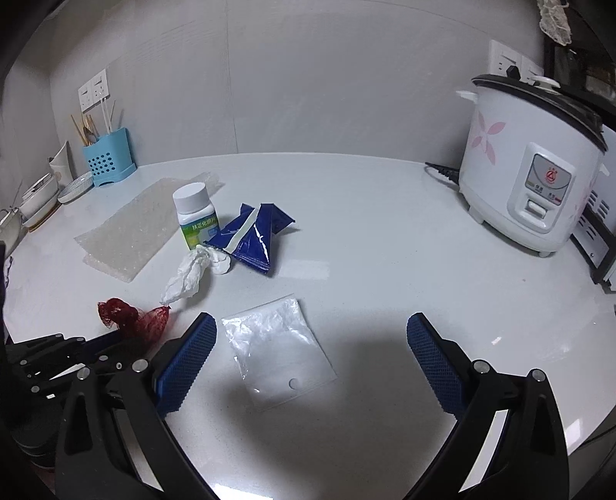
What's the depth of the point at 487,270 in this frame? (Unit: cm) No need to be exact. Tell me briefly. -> The distance between the lens and the point at 487,270 is 22 centimetres.
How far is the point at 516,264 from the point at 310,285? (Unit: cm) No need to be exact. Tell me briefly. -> The point at 516,264 and the point at 310,285 sit about 27 centimetres from each other.
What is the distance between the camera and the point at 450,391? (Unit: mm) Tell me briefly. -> From the lens, the point at 450,391 is about 64 millimetres away.
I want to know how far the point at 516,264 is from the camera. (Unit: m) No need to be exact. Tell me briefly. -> From where the picture was taken, the point at 516,264 is about 0.22 metres away.
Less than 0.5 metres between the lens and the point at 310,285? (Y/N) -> Y
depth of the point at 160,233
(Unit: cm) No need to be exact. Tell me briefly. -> The range from the camera to the point at 160,233 is 27 centimetres.
